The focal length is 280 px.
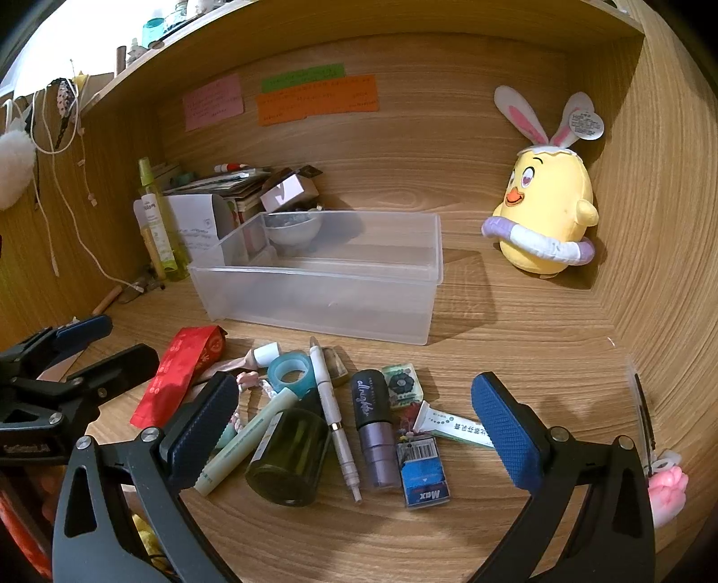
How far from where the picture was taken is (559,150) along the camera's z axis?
0.237 meters

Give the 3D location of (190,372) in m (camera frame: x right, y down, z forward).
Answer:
(-0.144, 0.066, 0.209)

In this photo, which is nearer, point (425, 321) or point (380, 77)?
point (425, 321)

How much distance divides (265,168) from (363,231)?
23.2 cm

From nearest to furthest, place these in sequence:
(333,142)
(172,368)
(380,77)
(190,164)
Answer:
(172,368)
(380,77)
(333,142)
(190,164)

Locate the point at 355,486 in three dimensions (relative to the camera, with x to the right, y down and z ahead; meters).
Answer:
(0.001, 0.114, 0.140)

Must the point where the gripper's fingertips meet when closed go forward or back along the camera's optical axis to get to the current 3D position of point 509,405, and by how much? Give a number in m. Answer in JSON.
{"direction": "back", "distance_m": 0.051}

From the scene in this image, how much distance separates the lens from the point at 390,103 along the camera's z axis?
13.70 inches

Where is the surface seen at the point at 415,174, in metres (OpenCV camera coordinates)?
(0.100, -0.198, 0.408)

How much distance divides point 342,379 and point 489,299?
0.195 m

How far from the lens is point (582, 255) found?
0.761ft

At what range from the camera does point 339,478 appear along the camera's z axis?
0.510 feet

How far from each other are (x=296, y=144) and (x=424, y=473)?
0.482 metres

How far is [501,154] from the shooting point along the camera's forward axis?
34.9cm

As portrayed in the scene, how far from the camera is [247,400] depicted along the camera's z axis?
214 millimetres

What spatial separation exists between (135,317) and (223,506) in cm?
33.7

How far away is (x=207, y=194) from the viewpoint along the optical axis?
1.092 feet

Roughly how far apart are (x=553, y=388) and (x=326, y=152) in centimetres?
45.2

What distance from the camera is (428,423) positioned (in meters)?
0.172

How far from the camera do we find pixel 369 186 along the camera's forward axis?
437 millimetres

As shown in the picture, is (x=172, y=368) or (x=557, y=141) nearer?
(x=172, y=368)

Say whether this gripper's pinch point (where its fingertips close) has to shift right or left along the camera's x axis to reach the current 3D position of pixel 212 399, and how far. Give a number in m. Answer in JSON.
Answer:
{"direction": "left", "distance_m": 0.052}

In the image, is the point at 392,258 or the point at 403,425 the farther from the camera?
the point at 392,258

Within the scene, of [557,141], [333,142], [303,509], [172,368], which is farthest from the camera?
[333,142]

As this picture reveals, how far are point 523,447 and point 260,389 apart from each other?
211 millimetres

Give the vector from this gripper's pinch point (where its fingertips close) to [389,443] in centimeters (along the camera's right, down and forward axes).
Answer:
(2.1, 5.5, 2.7)

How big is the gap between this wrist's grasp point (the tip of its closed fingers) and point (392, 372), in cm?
9.1
